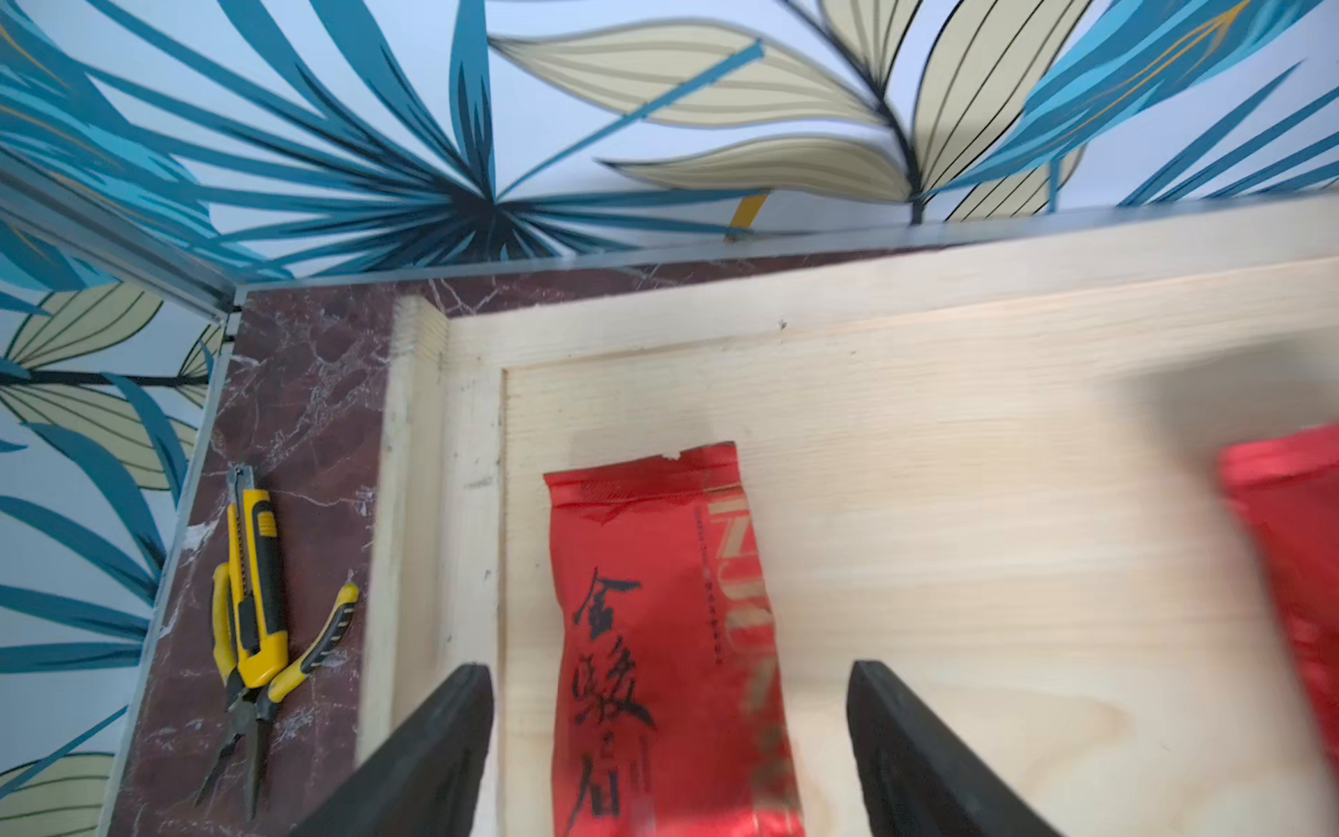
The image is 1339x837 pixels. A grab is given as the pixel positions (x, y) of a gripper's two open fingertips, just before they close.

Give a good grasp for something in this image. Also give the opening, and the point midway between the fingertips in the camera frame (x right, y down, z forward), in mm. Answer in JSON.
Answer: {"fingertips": [[209, 624], [307, 588]], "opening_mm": 79, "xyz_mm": [-310, 134, 353]}

